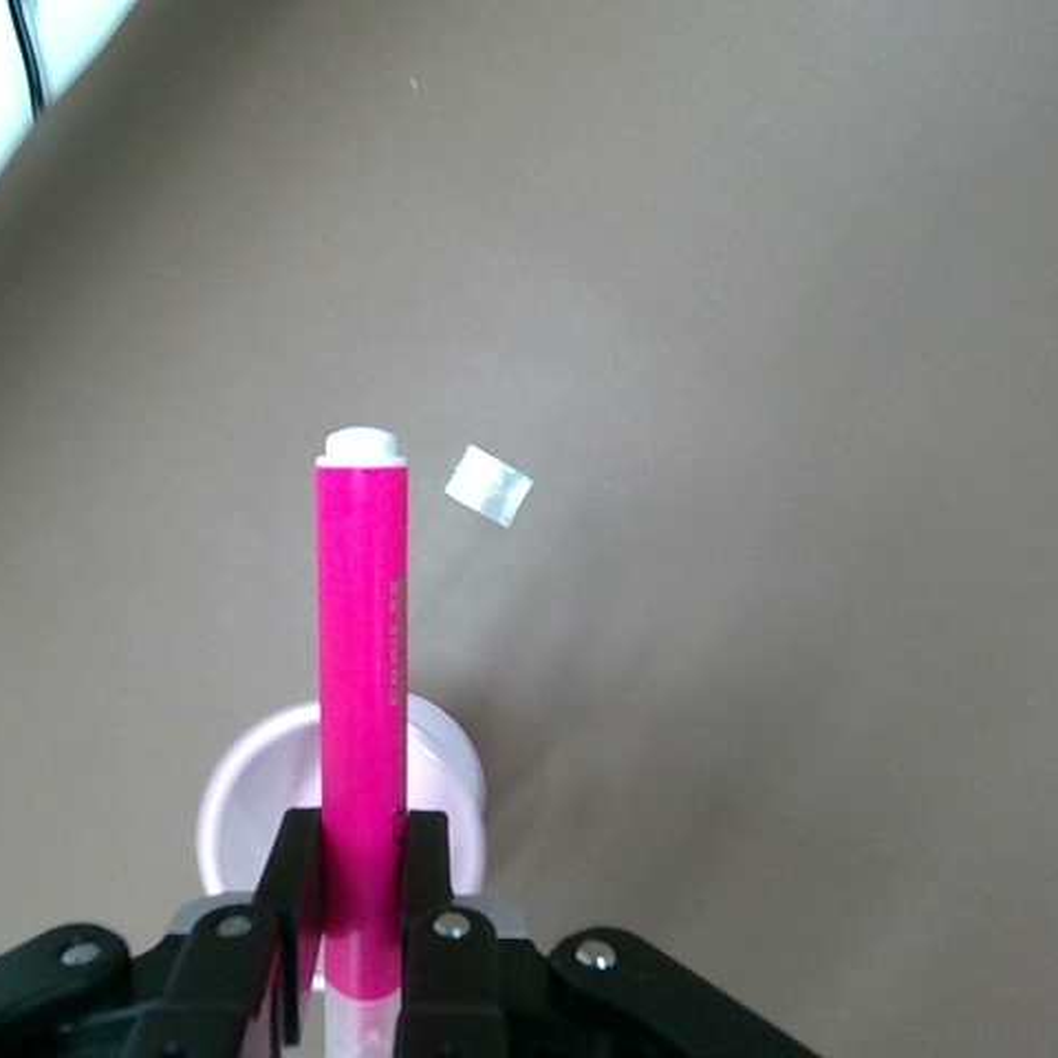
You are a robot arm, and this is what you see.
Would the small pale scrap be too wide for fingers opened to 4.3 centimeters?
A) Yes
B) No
B
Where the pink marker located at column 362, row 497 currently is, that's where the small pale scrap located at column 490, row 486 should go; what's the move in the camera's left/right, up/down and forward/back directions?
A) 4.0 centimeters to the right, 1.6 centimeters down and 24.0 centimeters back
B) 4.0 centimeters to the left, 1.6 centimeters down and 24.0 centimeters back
B
